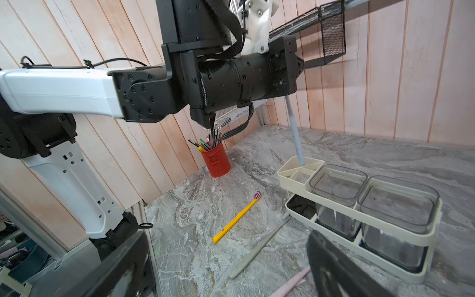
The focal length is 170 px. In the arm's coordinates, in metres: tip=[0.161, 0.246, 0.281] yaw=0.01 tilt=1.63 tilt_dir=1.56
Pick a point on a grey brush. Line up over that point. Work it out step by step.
Grey brush: at (240, 266)
Spot straight below the gripper: below the picture
Offset right in the picture ≈ -0.070 m
Offset up in the picture ≈ 0.159 m
Picture right, in the arm's axes = (cos(yaw), sin(yaw)) = (cos(0.01), sin(0.01)) = (1.000, 0.010)
Picture up, in the arm's axes = (-sin(yaw), cos(yaw)) = (-0.010, 1.000)
Move = offset right × picture right + offset up × picture up = -0.070 × (1.000, 0.010) + 0.159 × (-0.010, 1.000) = (-0.072, 0.158) m
Target = tip + move = (0.161, 0.246) + (-0.072, 0.158) = (0.089, 0.404) m
Length of the move = √((-0.072)² + 0.158²) = 0.174 m
Lined up to begin with (within 0.02 m)? 0.174 ≥ 0.02, so no
